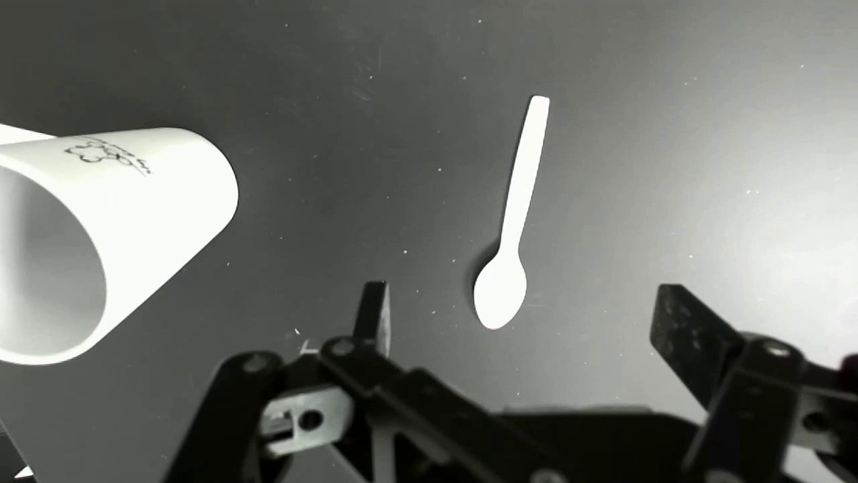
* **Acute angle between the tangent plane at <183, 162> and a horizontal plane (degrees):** 83 deg
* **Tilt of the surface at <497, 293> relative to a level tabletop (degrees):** 1 deg
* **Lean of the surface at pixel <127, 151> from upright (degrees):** 5 deg
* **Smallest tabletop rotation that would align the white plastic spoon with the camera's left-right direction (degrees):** 88 deg
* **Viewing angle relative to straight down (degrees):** 21 deg
